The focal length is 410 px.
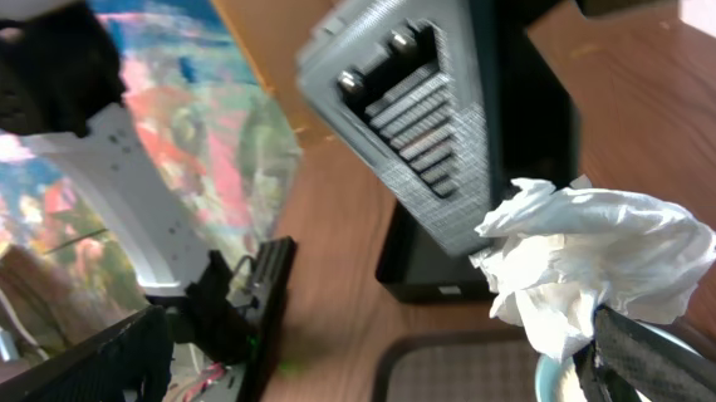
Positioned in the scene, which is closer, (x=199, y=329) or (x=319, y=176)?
(x=199, y=329)

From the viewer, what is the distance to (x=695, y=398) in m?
0.06

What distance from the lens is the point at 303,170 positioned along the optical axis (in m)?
0.90

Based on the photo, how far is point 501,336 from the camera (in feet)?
1.36

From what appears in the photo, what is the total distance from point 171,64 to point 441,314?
0.82 m

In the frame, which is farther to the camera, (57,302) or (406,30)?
(57,302)

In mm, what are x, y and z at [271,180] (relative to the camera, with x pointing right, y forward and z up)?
(-231, 1099, 56)

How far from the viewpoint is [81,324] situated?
1490 mm

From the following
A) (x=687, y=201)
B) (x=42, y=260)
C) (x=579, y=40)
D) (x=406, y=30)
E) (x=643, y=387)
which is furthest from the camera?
(x=42, y=260)

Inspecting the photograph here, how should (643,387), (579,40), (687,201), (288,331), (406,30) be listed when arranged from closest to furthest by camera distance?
(643,387) → (406,30) → (687,201) → (288,331) → (579,40)

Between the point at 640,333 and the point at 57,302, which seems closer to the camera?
the point at 640,333

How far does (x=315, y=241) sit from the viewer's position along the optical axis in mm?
678

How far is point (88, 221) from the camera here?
126.6cm

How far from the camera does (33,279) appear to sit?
1362mm

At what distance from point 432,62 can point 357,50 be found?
24 millimetres

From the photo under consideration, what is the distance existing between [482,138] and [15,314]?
1663 mm

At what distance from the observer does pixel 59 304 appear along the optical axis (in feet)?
4.69

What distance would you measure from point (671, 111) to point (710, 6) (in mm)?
252

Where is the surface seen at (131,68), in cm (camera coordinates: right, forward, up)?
(-52.3, 93.4, 30.6)

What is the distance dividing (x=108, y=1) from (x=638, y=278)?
1.05m

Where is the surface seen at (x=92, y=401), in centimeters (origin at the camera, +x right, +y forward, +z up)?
(-4.6, 7.1, -3.5)

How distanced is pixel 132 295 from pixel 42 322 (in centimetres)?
27.3

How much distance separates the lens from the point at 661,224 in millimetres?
90
